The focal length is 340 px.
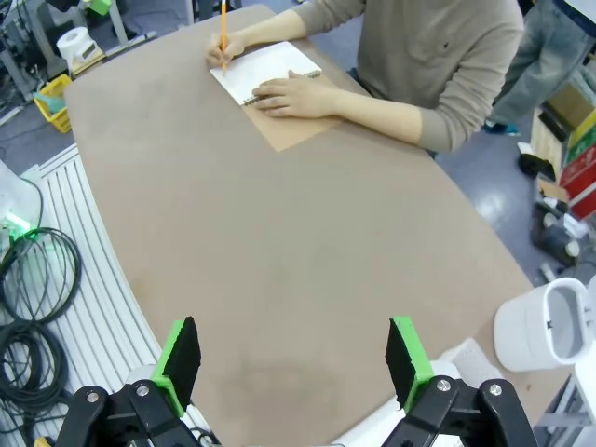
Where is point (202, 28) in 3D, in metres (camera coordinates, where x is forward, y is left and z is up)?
(0.760, 0.253, 0.537)

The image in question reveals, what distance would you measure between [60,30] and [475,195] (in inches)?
121.46

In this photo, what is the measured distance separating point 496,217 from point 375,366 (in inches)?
61.96

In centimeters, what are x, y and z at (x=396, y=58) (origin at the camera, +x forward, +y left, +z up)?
(71.7, -23.5, 41.6)

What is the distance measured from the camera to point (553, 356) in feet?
1.170

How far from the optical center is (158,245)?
0.521 meters

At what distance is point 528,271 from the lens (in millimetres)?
1547

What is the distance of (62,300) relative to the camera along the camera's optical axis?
0.597 metres

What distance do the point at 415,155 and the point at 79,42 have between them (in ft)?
5.971

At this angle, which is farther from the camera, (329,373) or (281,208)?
(281,208)

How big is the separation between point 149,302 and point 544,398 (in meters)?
0.715

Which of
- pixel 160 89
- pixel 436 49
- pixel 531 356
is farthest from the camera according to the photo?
pixel 160 89

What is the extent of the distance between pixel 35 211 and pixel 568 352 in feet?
3.730

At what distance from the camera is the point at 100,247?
25.84 inches

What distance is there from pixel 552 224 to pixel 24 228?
2254mm

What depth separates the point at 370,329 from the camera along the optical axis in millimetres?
494

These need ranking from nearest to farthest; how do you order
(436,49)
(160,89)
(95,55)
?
1. (436,49)
2. (160,89)
3. (95,55)

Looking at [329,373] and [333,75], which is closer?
[329,373]

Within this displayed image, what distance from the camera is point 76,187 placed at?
707mm

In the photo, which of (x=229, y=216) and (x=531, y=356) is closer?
(x=531, y=356)

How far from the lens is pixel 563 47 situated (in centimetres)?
116.2

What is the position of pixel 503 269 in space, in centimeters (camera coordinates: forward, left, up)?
(54.8, -38.2, -7.1)

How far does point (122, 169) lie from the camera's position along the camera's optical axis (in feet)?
1.879
